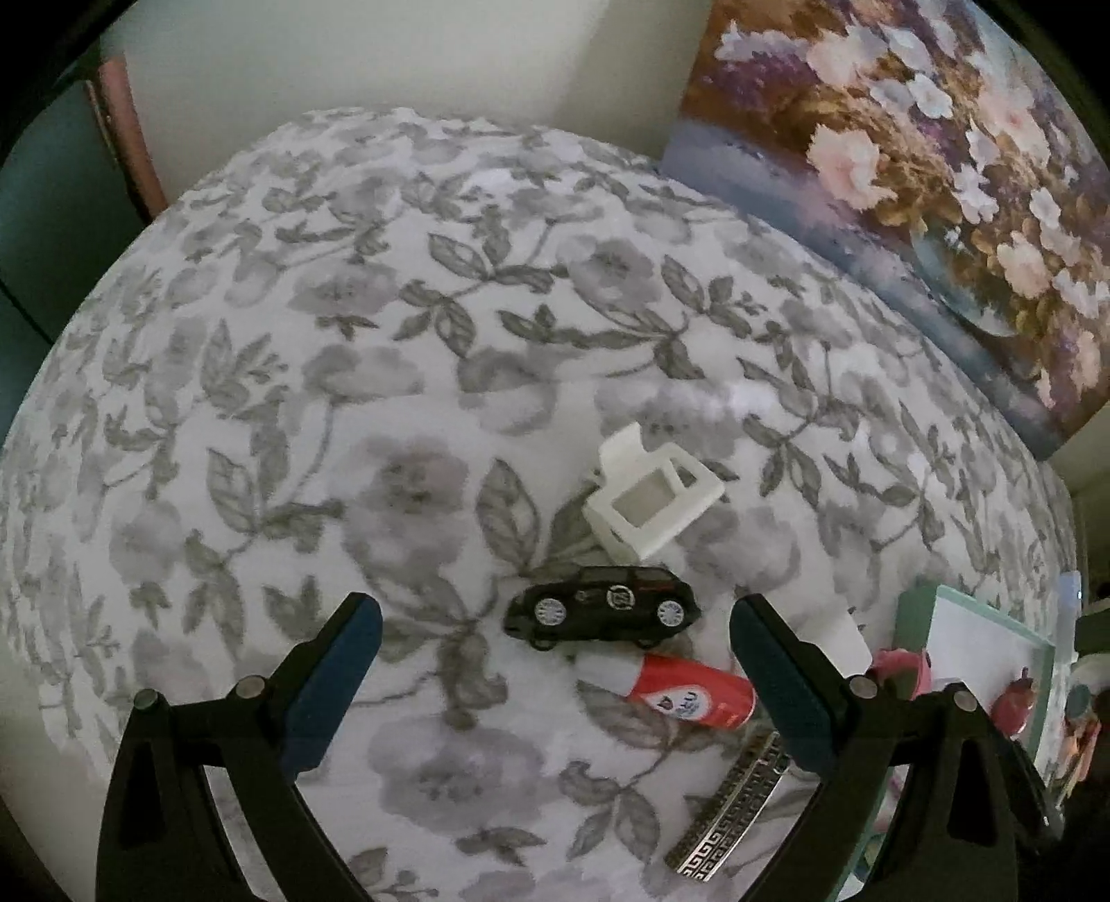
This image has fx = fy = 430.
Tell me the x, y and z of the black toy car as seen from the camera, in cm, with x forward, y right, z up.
(14.4, 3.3, -4.6)
